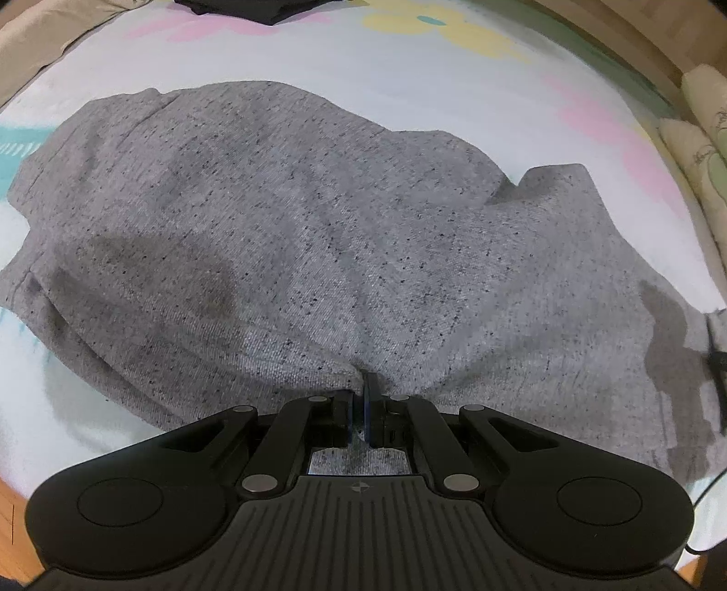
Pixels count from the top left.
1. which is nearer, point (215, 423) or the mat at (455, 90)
Point (215, 423).
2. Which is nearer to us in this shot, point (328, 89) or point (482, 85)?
Point (328, 89).
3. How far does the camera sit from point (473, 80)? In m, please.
0.333 metres.
